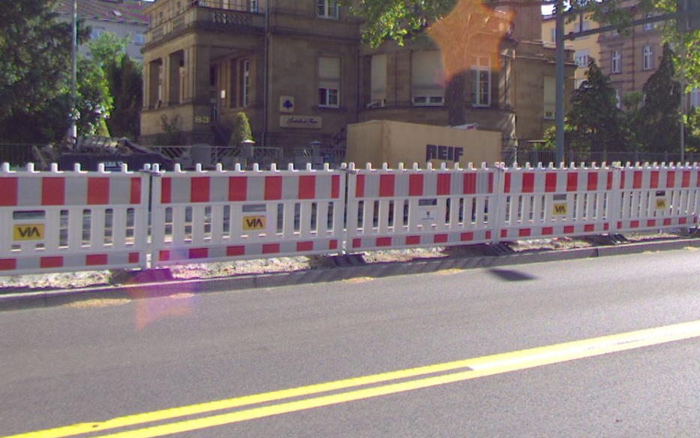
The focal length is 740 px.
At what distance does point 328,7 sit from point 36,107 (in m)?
14.4

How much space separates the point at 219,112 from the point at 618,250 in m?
29.5

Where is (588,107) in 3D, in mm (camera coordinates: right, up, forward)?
(11422, 5149, 34916)

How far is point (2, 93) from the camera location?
2166 cm

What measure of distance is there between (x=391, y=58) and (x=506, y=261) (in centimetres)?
2477

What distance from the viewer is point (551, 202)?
26768 millimetres

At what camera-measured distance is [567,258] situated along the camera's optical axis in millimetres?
9380

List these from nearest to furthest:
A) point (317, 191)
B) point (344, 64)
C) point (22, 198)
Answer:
1. point (22, 198)
2. point (317, 191)
3. point (344, 64)

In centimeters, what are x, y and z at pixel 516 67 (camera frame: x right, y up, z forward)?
(919, 802, 4013)

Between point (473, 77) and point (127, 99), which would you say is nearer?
point (473, 77)

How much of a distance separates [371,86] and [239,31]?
665 cm

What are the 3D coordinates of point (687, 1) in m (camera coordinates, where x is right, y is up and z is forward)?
(11.31, 6.99, 24.08)

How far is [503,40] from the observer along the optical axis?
3376 centimetres

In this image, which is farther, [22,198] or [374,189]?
[374,189]

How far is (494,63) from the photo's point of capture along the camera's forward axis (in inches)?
1313

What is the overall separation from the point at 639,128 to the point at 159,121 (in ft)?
79.8

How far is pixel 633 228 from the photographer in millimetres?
11560

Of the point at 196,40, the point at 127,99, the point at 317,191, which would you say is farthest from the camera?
the point at 127,99

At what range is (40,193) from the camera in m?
6.77

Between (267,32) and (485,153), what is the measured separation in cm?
1497

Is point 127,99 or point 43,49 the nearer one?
point 43,49

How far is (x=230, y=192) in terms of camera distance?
770cm

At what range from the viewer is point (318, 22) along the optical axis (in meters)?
33.8
